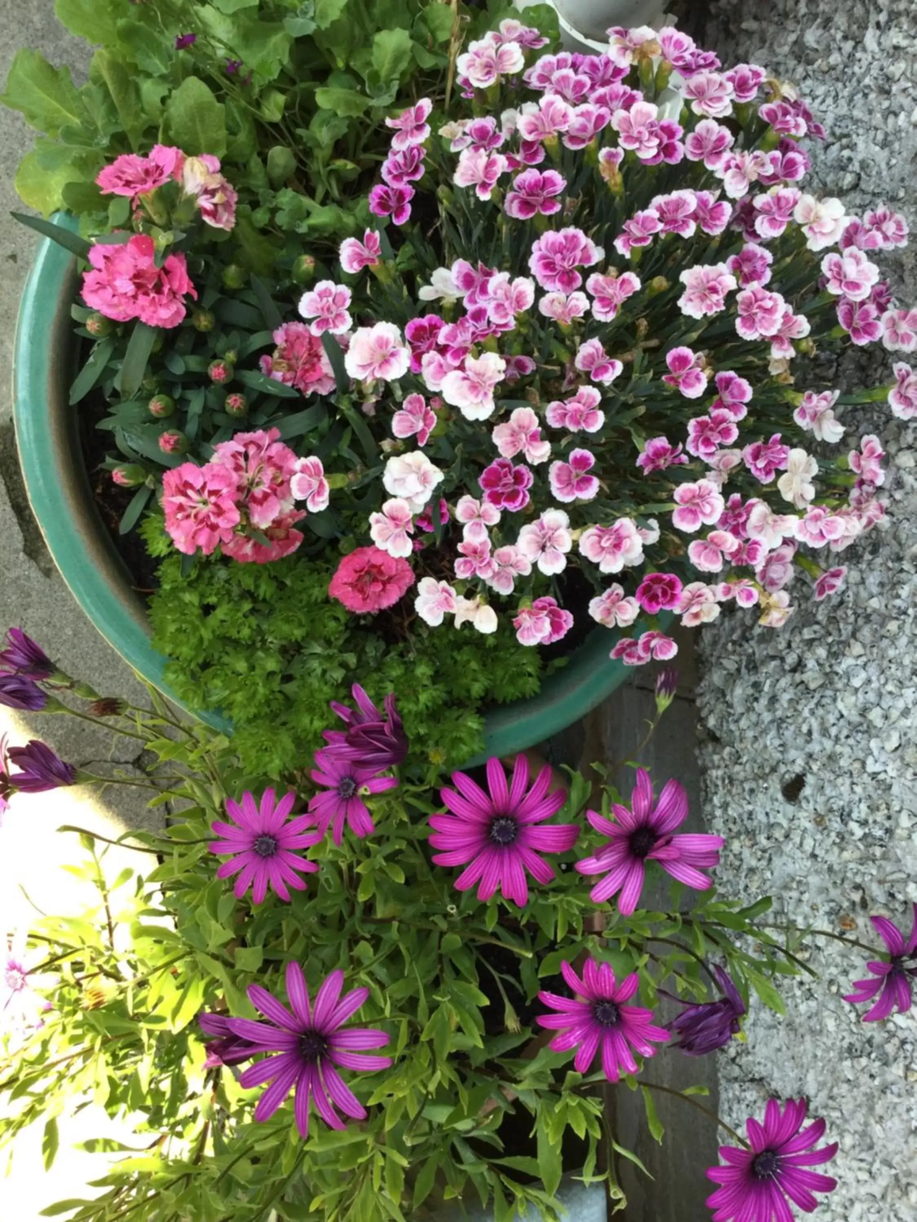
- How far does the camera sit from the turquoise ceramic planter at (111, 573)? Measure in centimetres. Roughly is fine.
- Roughly 57 cm from the viewpoint.
